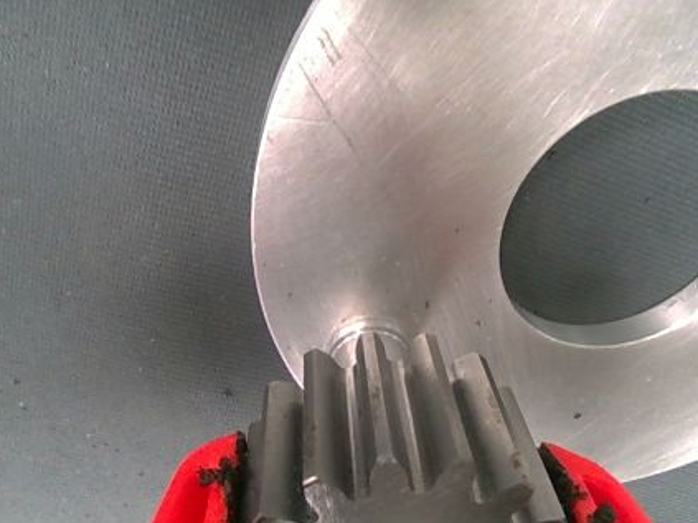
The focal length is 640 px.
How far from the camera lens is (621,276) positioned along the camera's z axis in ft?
0.423

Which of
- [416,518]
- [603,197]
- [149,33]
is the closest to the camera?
[416,518]

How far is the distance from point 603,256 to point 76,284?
0.099 m

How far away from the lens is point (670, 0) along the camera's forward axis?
10.0 centimetres

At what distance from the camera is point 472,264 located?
117 millimetres

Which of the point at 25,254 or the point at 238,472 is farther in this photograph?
the point at 25,254

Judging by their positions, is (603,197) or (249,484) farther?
(603,197)

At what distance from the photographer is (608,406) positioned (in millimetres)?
139

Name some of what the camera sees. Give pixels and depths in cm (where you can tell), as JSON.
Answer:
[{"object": "disc", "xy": [452, 136], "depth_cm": 10.5}, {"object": "planetary gear", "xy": [395, 508], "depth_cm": 7.2}, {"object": "carrier pin", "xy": [385, 348]}]

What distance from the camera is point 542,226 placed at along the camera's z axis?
0.121 meters

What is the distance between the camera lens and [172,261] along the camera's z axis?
0.115 metres

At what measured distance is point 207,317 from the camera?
122 mm

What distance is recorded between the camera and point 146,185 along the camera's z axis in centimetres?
10.8

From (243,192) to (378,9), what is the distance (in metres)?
0.036

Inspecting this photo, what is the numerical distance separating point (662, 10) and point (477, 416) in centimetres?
6.8

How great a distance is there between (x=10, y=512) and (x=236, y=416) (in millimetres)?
61

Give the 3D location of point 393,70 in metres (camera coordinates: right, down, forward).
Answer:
(0.007, -0.029, 0.100)

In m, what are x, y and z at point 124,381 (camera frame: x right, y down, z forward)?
(-0.046, 0.024, 0.128)
